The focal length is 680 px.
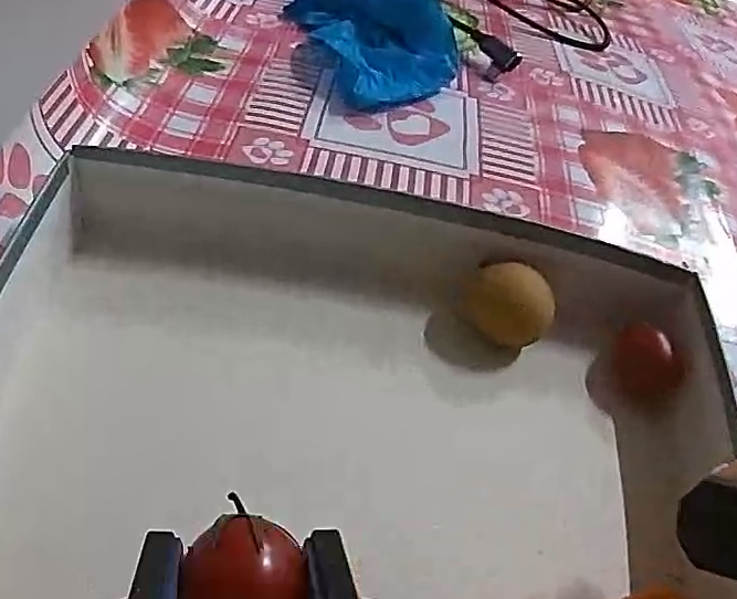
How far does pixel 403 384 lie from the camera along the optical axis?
0.20 meters

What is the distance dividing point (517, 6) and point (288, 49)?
18.9 cm

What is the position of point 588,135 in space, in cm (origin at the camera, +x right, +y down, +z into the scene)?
(11.1, -8.2, 32.0)

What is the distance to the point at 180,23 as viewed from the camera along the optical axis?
0.31 m

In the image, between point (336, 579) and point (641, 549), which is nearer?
point (336, 579)

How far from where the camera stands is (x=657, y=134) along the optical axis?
339mm

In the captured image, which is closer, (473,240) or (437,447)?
(437,447)

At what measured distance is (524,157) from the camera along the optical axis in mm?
296

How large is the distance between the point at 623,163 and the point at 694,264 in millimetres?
65

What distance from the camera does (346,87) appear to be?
0.979 ft

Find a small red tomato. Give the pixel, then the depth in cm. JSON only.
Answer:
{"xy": [245, 588], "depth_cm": 10.1}

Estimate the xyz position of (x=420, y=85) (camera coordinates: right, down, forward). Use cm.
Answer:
(2.7, -10.1, 31.0)

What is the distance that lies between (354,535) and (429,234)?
9.3 cm

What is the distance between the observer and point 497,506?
0.581ft

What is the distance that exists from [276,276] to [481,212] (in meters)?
0.07

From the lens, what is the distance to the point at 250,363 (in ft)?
0.63

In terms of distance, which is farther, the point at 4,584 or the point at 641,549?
the point at 641,549

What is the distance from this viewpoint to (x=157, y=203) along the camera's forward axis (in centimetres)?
20.4
